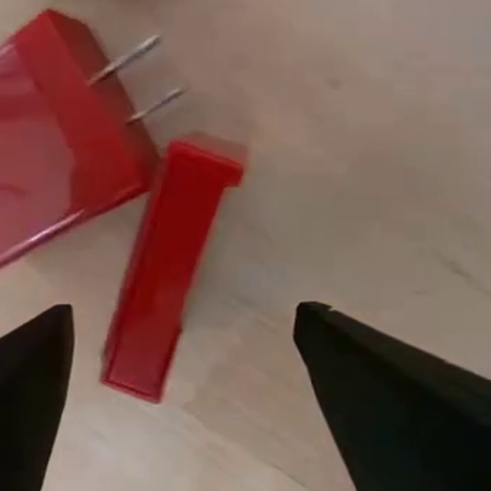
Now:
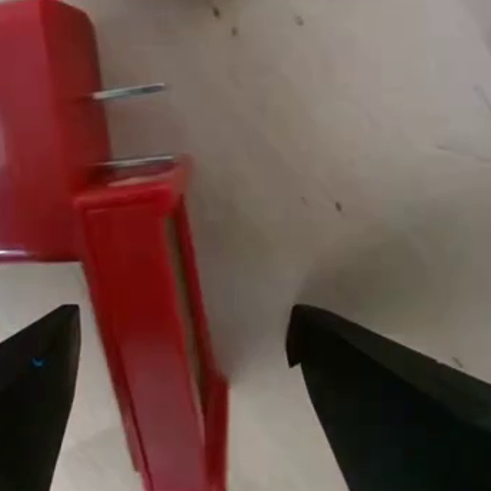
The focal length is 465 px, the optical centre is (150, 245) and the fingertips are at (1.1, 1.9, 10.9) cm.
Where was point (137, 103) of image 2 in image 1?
[143, 68]
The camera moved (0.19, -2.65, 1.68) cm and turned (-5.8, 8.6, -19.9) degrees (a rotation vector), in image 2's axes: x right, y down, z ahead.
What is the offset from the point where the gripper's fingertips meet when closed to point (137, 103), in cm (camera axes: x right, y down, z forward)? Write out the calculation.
In image 1: (143, 68)
Lens distortion: small
Corrected for the turn = (143, 68) rotated by (5.8, -8.6, 19.9) degrees = (145, 8)
Parallax in y = 8 - 103 = -95 px
Pixels from centre = 8 - 245 = -237 px
Depth = (focal length × move down - pixels from centre × move ahead) / parallax = (465 × (-2.65) - (-237) × 1.68) / (-95) = (-1232.25 - (-398.16)) / (-95) = -834.09 / (-95) = 8.8 cm
Right of the camera = (x - centre x) × depth / focal length = (137 - 150) × 8.8 / 465 = -0.2 cm
Down from the camera = (y - centre y) × depth / focal length = (103 - 245) × 8.8 / 465 = -2.7 cm
From the fingertips = (right, down, depth) - fingertips = (-0.2, -2.7, 8.8) - (1.1, 1.9, 10.9) = (-1.3, -4.6, -2.1) cm
If I closed now, would that point be between the fingertips? no
